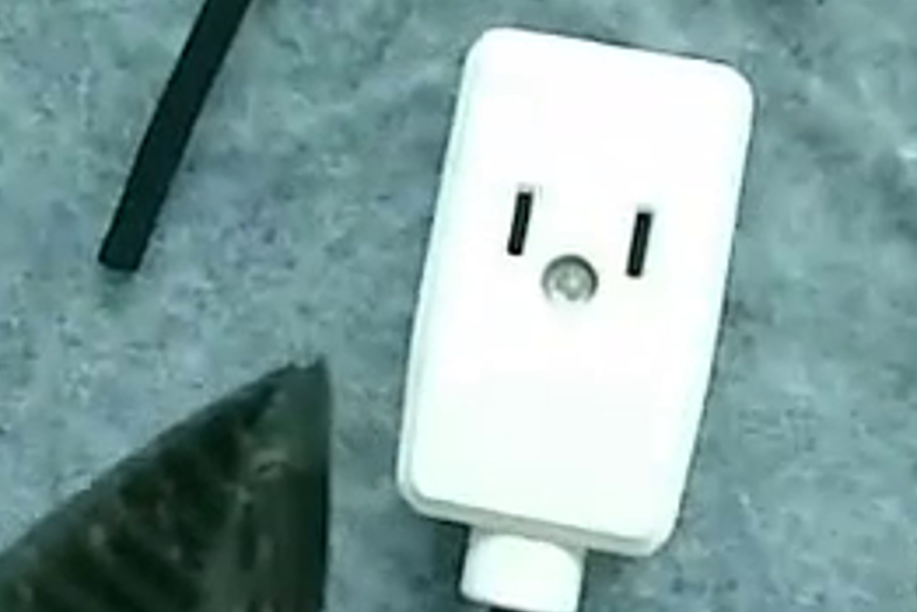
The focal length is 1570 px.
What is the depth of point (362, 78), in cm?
18.4
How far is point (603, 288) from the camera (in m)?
0.16
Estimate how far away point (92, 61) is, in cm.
18.8
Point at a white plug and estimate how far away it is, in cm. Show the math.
Position in the image: (593, 162)
Opposite edges: (515, 611), (617, 47)
Size in the image = √((617 - 515)² + (611 - 47)²) = 573 px
True size ≈ 5.9 cm
Depth = focal length × true size / size in the image = 1570 × 5.9 / 573 = 16.2 cm
